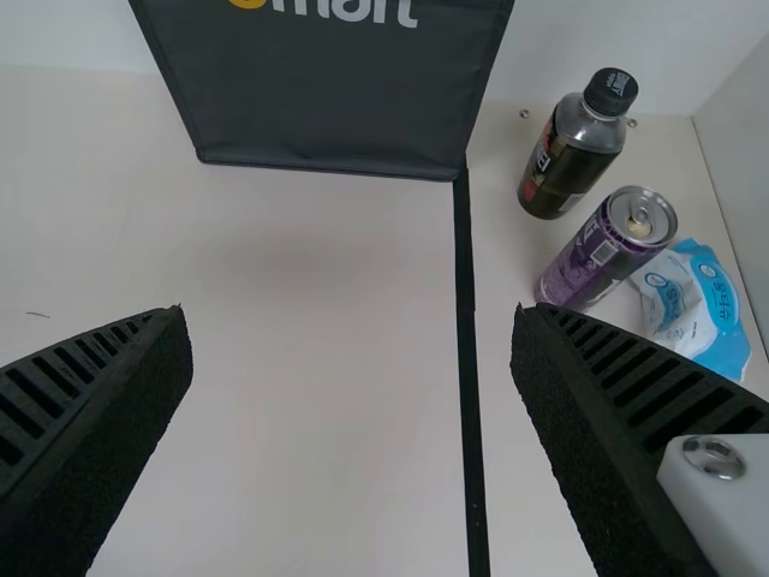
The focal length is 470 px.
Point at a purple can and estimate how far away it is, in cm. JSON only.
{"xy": [602, 250], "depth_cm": 36.7}
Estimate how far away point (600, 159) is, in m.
0.43
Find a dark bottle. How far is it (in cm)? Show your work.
Position in the image: (574, 150)
Edge pixels: (543, 219), (618, 68)
Apparent size = √((618 − 543)² + (219 − 68)²) = 169 px
Physical size ≈ 16.5 cm
Depth = focal length × physical size / apparent size = 470 × 16.5 / 169 = 45.9 cm
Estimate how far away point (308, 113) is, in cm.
46.2
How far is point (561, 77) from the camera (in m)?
0.57
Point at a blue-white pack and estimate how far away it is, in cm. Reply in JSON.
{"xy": [696, 305], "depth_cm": 42.2}
